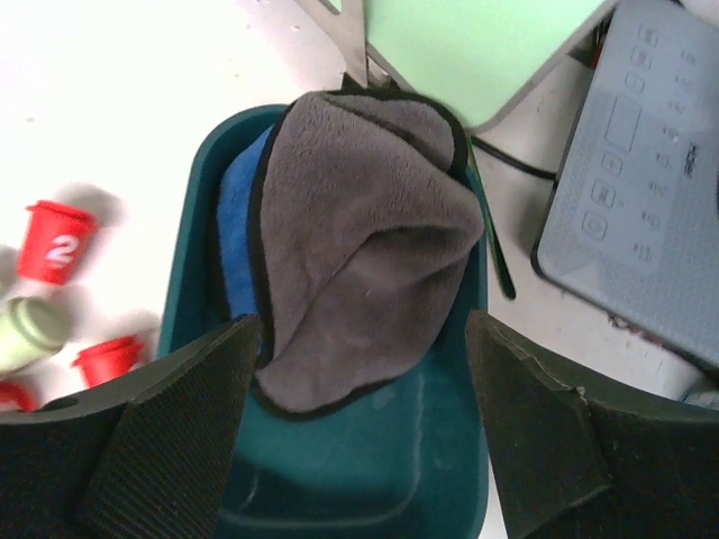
* **range to the grey cloth at [371, 225] (millimetres):** 238
* **the basket at [382, 449] to the blue cloth at [238, 225] dist (millimetres):** 160
* **the blue cloth at [238, 225] z distance from camera (millimetres):** 240
* **the grey cloth at [371, 225] width (millimetres):** 117
